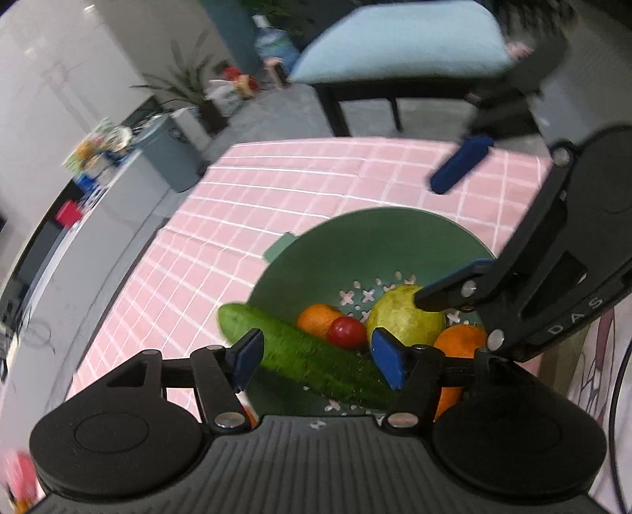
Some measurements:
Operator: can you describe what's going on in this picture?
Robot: a black gripper with blue-tipped fingers is reaching over a table with a pink and white checked cloth, where a bowl of fruit and vegetables sits. behind the table there's a chair with a light blue cushion, a potted plant and a counter with assorted things on it.
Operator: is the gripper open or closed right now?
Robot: it's open
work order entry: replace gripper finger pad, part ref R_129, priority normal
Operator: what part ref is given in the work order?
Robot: the part ref is R_129.
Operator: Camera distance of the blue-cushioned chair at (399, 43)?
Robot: That's 386 mm.
